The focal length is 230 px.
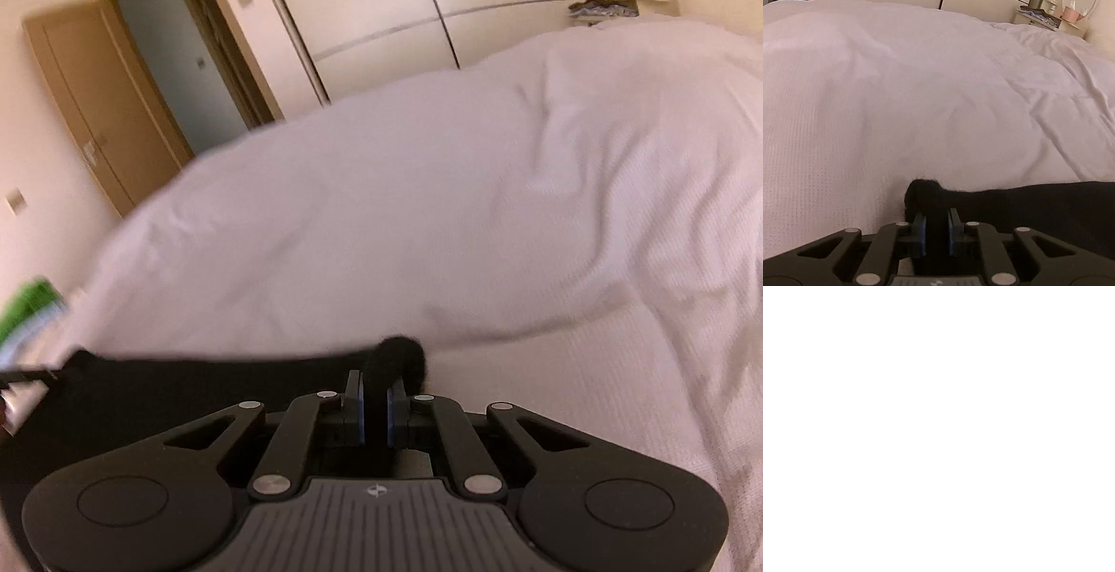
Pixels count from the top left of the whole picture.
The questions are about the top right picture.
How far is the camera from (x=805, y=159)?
187 millimetres

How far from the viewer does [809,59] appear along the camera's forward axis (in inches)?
11.76

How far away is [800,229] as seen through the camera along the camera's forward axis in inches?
5.53

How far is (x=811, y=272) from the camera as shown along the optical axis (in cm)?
5.5

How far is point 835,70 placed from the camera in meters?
0.299

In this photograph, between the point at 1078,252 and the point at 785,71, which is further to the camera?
the point at 785,71

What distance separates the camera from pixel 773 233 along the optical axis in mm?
130

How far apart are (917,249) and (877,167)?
0.128 m

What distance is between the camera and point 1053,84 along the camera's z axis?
0.558 m

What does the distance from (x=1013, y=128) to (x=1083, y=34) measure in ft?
6.238

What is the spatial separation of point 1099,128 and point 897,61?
0.465 metres

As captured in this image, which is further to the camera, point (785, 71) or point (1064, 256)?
point (785, 71)

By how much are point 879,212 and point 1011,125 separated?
263mm

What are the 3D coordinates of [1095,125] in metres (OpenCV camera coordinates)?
(0.368, -0.048, 0.447)

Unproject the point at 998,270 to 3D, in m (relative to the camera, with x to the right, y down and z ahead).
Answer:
(0.019, 0.039, 0.061)

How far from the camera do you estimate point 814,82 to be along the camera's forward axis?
0.267 m

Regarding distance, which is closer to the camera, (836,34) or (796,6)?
(836,34)
